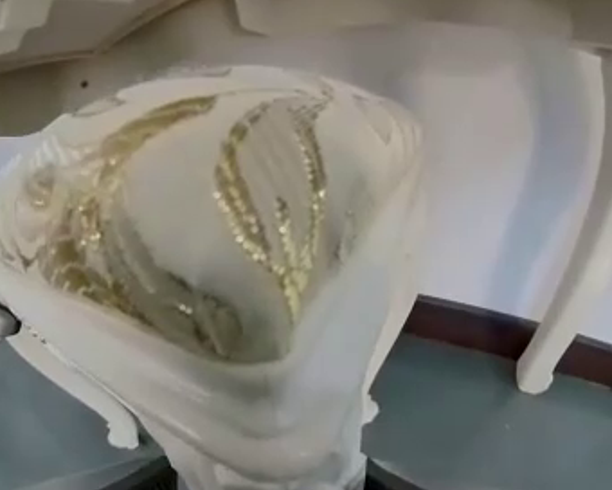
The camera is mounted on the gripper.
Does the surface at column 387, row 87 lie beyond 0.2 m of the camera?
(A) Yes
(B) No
A
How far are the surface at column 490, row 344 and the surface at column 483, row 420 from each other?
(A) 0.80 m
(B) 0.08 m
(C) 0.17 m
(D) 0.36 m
C
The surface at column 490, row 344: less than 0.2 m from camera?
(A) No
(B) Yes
A
